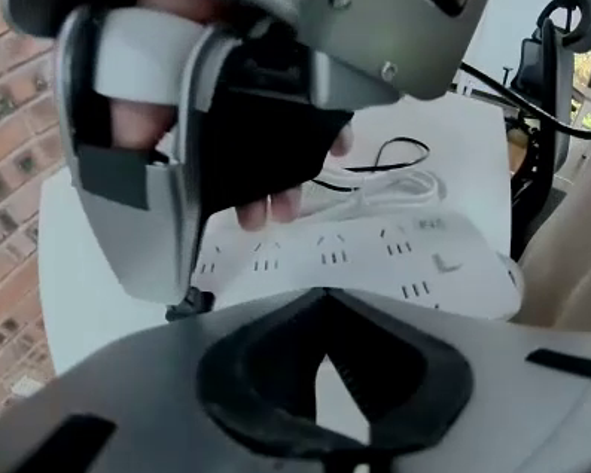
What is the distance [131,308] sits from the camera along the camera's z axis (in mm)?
159

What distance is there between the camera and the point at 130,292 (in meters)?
0.10

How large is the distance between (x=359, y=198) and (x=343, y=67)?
138 mm

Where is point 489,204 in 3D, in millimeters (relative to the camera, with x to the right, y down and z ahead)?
(201, -24, 186)

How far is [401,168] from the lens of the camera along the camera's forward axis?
0.22 m

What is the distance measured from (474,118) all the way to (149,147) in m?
0.50

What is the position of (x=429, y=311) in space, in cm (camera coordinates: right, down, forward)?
(4.3, 2.7, 6.8)

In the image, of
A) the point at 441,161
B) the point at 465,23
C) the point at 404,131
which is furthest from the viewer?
the point at 404,131

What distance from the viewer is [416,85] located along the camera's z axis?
5.7 centimetres

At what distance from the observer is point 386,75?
0.06 metres

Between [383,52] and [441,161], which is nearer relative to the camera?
[383,52]

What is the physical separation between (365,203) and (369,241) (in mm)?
53

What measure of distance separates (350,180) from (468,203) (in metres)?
0.13

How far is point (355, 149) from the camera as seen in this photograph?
0.866 ft

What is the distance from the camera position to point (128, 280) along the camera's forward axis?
9.1cm

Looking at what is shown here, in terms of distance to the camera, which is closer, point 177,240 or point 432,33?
point 432,33

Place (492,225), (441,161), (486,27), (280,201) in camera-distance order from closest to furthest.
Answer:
1. (280,201)
2. (492,225)
3. (441,161)
4. (486,27)

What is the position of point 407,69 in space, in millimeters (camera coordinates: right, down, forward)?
(35, -52, 53)

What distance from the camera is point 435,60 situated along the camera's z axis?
0.166 ft

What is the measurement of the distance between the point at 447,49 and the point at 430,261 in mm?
116

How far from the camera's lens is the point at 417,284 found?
0.12 meters

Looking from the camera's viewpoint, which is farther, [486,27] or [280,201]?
[486,27]

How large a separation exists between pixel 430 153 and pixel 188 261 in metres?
0.29
